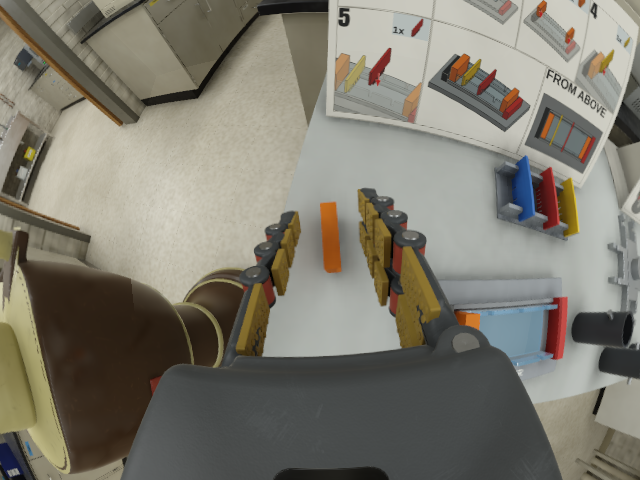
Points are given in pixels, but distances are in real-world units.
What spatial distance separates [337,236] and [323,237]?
1.2 centimetres

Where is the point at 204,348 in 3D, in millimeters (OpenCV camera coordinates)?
(-310, 291, 555)

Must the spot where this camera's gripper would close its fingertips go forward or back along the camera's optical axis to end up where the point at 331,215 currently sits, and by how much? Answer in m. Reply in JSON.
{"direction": "forward", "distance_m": 0.038}

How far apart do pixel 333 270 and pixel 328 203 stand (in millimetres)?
59

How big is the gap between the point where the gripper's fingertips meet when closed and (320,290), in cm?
8.8

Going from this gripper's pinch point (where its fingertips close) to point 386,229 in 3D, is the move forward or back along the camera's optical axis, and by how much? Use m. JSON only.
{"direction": "back", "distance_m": 0.057}

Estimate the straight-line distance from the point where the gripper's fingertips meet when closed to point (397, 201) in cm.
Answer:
11.5

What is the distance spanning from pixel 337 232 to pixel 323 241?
1.4 centimetres

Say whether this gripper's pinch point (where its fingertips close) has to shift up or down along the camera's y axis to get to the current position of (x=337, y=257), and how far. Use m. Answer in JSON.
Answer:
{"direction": "down", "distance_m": 0.021}

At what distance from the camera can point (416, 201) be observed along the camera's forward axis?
0.246 metres

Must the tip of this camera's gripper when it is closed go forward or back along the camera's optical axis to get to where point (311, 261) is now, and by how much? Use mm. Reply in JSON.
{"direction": "forward", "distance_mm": 74}

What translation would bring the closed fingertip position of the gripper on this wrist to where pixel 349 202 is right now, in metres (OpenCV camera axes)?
(0.024, -0.033, 0.084)

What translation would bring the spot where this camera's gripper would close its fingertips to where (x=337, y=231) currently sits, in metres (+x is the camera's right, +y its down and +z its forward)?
(0.008, 0.000, 0.035)

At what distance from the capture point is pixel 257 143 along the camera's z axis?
128.8 cm

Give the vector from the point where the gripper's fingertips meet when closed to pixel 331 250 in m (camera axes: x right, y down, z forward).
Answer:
(0.003, 0.016, 0.032)

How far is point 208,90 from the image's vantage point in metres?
1.463

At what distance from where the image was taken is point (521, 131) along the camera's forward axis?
21.0 centimetres

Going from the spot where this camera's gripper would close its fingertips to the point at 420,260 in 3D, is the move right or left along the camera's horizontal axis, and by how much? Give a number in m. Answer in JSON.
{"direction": "right", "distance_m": 0.031}

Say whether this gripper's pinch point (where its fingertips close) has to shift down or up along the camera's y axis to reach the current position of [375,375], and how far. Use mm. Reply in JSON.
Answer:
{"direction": "down", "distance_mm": 35}

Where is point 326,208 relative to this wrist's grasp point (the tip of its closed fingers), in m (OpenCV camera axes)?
(-0.001, -0.020, 0.040)
